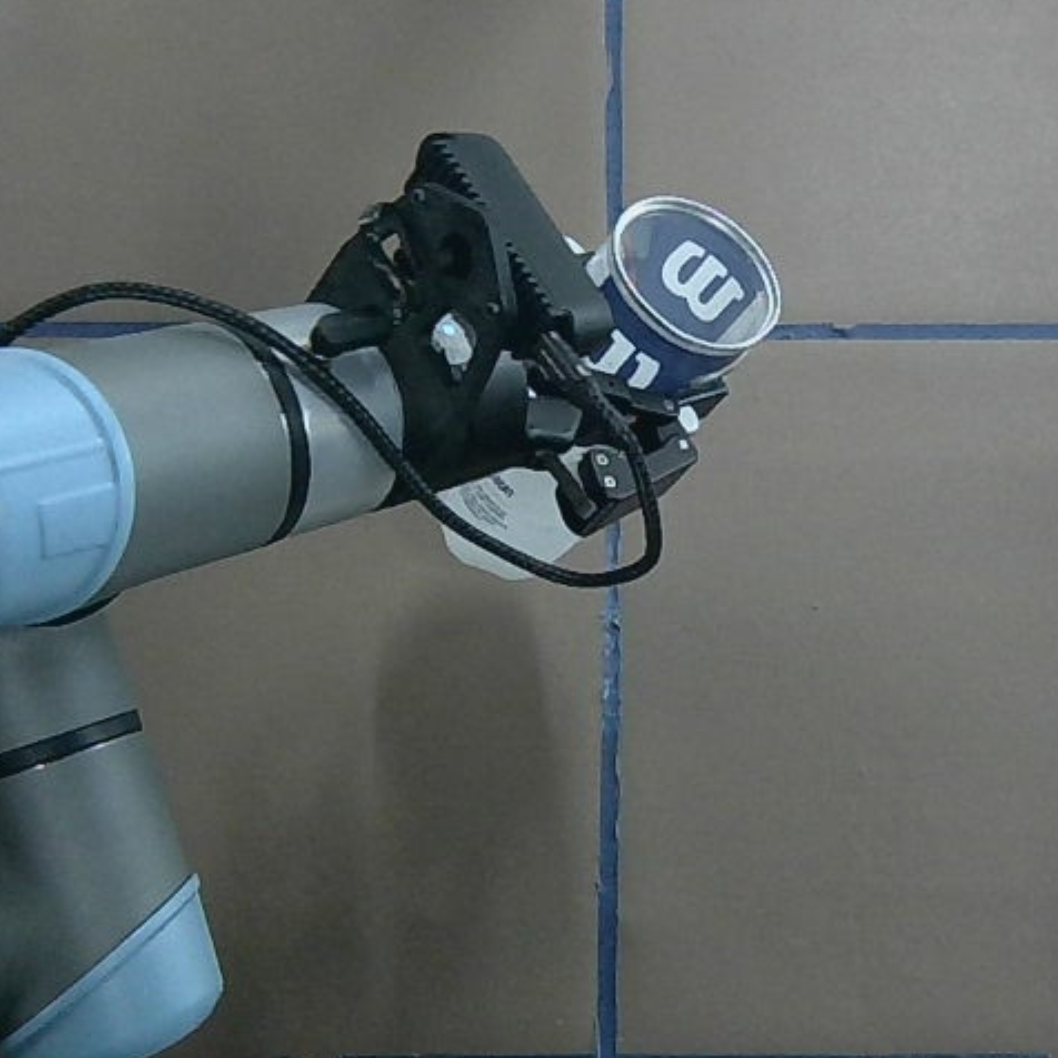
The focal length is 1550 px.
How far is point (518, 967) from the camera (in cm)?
77.1
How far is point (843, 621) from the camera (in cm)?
83.7
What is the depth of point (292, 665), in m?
0.825
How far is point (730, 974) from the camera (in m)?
0.769
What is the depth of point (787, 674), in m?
0.826
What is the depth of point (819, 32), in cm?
97.5
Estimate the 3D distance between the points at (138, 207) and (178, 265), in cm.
5.1
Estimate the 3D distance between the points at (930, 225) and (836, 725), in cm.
31.1
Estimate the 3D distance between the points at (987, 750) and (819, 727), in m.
0.089
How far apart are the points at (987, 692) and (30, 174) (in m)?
0.634
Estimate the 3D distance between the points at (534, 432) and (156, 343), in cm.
15.1
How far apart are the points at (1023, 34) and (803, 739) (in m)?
0.473
